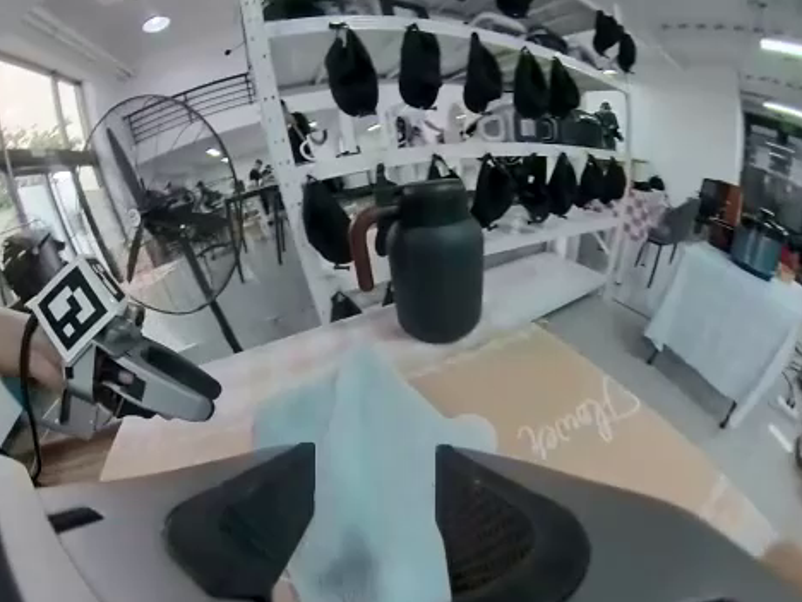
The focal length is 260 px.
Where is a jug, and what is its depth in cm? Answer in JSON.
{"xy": [432, 235], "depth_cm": 29.8}
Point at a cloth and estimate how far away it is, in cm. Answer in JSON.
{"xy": [367, 451], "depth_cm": 24.4}
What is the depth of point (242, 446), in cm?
27.0
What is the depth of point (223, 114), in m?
3.634
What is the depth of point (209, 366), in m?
0.420
